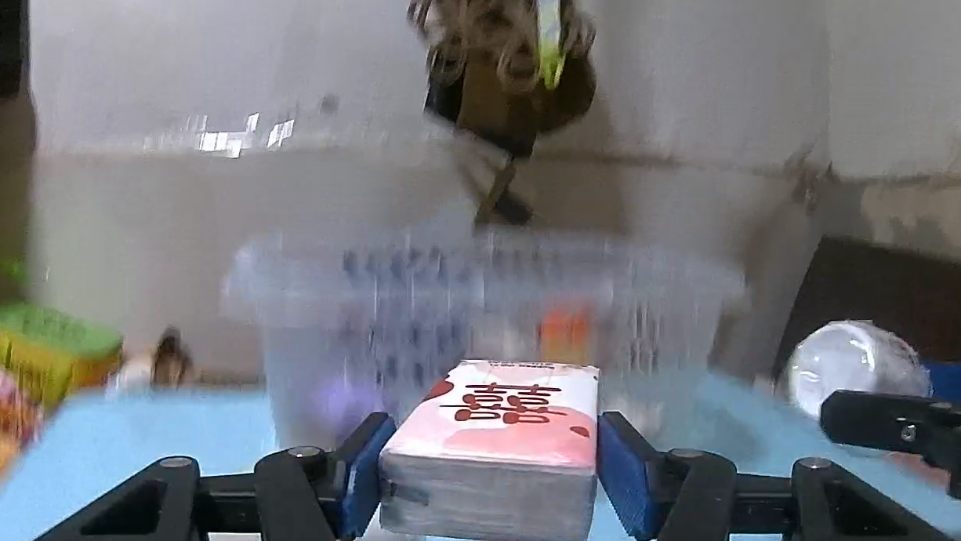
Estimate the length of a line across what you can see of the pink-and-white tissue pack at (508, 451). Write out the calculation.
Real size ≈ 4.6 cm
Opposite edges: (386, 446), (596, 456)
Size in pixels = √((596 - 386)² + (456 - 446)²) = 210 px
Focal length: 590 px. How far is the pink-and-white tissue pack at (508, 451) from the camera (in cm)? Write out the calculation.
Depth = focal length × real size / size in pixels = 590 × 4.6 / 210 = 12.9 cm
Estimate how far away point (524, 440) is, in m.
0.13
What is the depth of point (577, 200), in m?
1.17
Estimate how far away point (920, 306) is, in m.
0.96
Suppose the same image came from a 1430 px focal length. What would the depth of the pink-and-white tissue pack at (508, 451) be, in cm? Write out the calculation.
Depth = focal length × real size / size in pixels = 1430 × 4.6 / 210 = 31.3 cm
